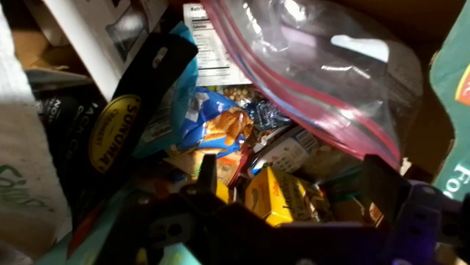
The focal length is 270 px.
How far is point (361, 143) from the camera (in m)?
0.258
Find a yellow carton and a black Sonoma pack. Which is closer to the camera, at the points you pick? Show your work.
Yellow carton: pixel (268, 198), depth: about 39.8 cm
Black Sonoma pack: pixel (117, 129), depth: about 29.5 cm
Comparison: 29.5 < 39.8
Closer: black Sonoma pack
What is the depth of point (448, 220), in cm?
11.2
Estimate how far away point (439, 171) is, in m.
0.234
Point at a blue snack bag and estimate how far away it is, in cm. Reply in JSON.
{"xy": [194, 122], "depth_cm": 36.8}
